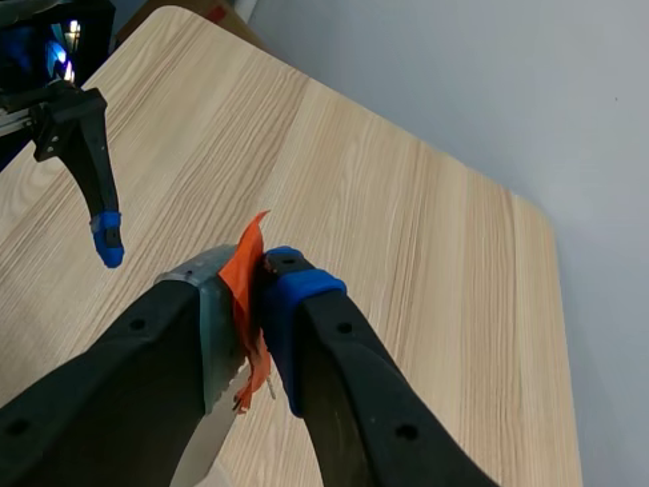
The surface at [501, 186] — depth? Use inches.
30.9 inches or so.
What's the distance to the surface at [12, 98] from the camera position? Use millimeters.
It's 247 millimeters away.
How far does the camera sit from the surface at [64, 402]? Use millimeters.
I'd say 65 millimeters.
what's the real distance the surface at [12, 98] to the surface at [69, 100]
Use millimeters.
It's about 26 millimeters.
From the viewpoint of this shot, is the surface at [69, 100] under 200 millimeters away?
no
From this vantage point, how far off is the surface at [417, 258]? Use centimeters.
Looks like 58.7 centimeters.
